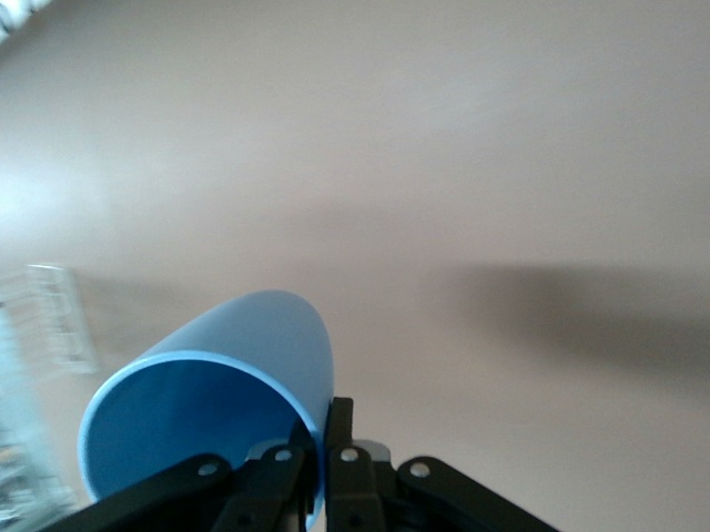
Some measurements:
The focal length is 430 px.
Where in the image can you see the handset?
not in the image
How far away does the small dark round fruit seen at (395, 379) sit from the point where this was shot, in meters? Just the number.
not in this picture
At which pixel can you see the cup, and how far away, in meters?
(212, 416), 0.191 meters
